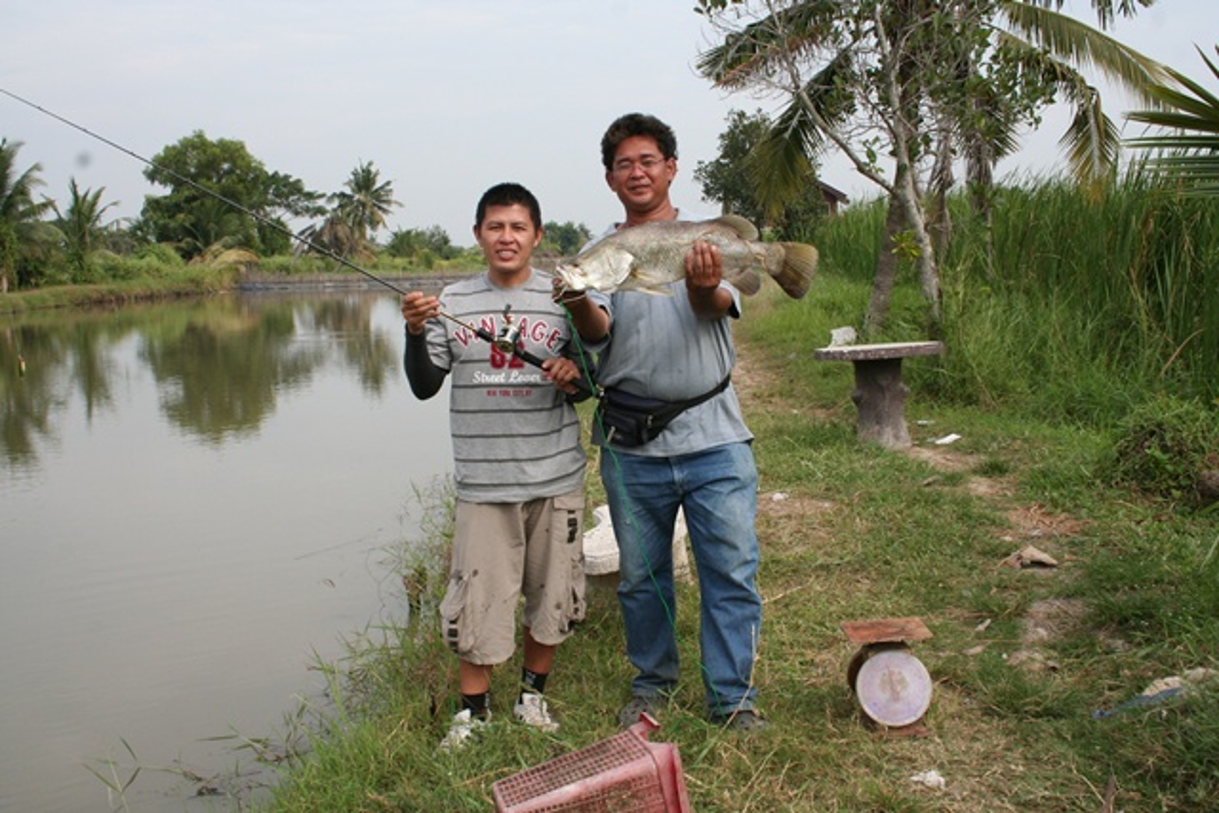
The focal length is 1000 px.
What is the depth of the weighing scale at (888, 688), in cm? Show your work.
Opposite edges: (894, 648), (894, 728)
Actual size: about 24.6 cm
Size in the image = 728 - 648 = 80 px
Distance from the camera = focal length * actual size / size in the image = 1000 * 24.6 / 80 = 307.5 cm
